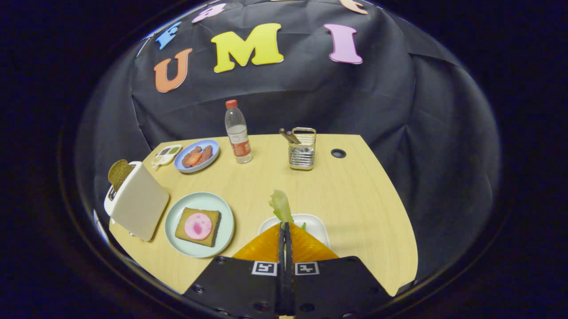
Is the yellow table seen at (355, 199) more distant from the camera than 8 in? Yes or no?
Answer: Yes
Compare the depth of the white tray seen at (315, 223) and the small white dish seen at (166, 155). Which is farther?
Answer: the small white dish
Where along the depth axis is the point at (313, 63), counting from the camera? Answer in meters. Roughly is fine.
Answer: 0.49 m, roughly.
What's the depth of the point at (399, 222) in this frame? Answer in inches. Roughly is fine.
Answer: 10 in.
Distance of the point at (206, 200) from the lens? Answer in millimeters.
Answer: Looks like 327 mm.
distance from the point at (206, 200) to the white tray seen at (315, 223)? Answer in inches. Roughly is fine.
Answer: Best guess: 11 in.
